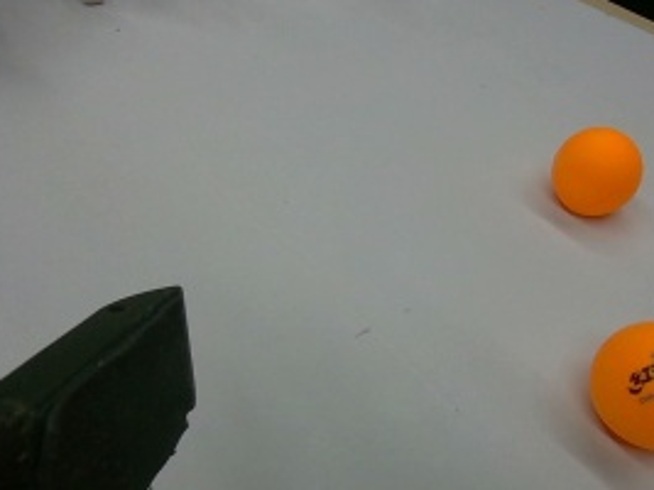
I need the width of the orange ball located at (596,167). Reply in plain English.
Answer:
Edge to edge, the orange ball located at (596,167) spans 3.6 cm.
